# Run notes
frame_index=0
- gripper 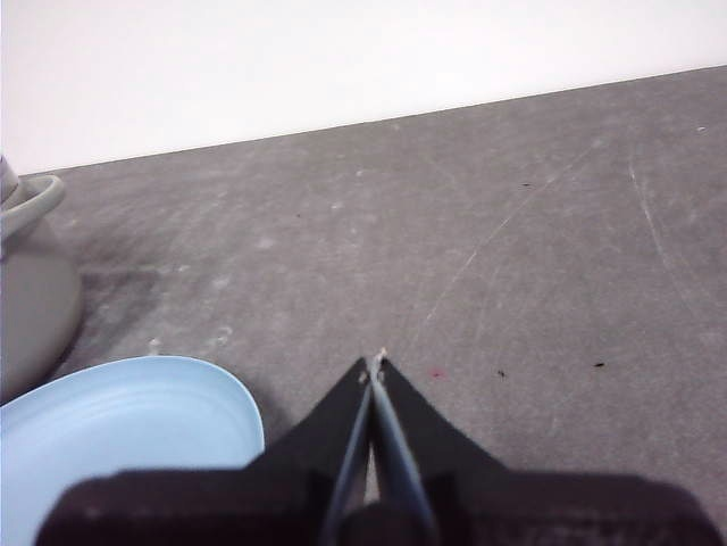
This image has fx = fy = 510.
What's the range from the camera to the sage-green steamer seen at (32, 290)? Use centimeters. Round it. 33
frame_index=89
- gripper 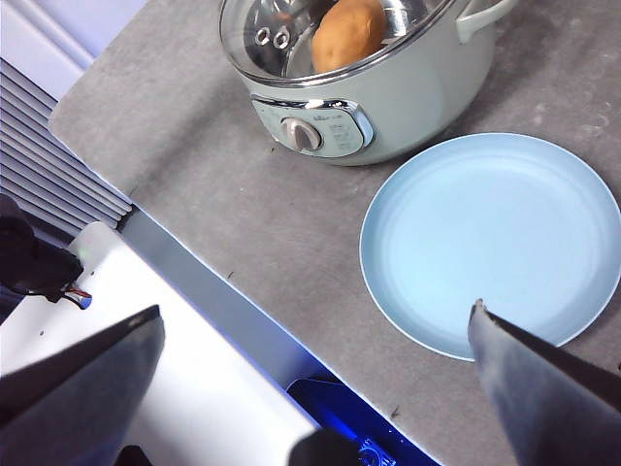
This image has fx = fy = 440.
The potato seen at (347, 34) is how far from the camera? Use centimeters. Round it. 41
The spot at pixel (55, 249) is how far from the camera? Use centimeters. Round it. 54
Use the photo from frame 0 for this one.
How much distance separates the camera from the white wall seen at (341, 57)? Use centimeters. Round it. 69
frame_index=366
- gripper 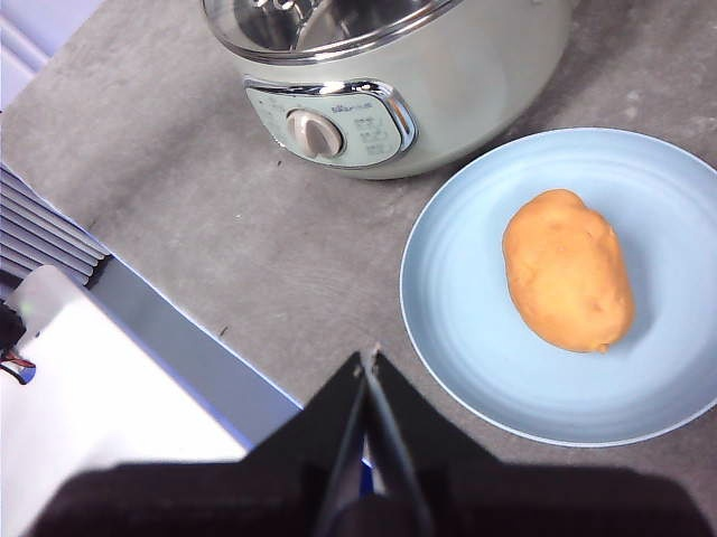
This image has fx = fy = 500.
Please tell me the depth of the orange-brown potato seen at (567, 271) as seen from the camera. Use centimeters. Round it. 26
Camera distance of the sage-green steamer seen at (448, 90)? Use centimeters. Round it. 30
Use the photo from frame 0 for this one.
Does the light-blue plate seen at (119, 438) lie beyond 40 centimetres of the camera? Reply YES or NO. NO
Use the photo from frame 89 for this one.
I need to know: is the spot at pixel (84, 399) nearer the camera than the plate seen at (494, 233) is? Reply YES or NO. YES
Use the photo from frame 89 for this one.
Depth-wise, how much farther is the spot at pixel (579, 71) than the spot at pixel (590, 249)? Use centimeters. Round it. 7
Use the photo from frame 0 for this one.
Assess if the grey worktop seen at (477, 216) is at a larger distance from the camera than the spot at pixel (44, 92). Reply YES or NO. NO
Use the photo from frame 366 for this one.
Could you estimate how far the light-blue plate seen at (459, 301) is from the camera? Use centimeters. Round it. 33
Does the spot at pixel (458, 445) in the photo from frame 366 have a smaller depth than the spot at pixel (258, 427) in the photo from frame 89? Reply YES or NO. YES
